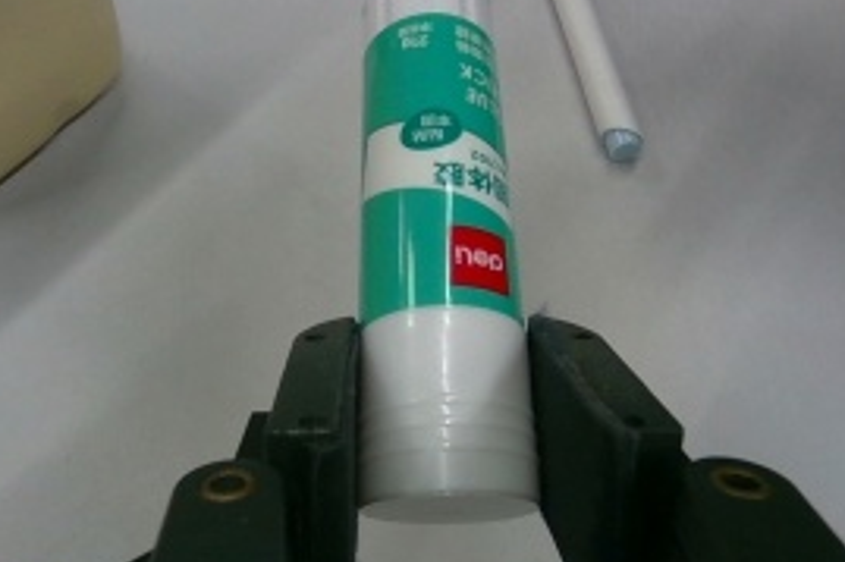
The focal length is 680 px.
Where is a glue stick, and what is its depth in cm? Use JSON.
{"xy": [447, 466], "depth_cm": 7.6}
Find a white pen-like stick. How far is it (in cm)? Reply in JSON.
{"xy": [601, 83], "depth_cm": 22.7}
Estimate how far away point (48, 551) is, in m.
0.16
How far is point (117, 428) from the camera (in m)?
0.17
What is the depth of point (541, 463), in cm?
8.4
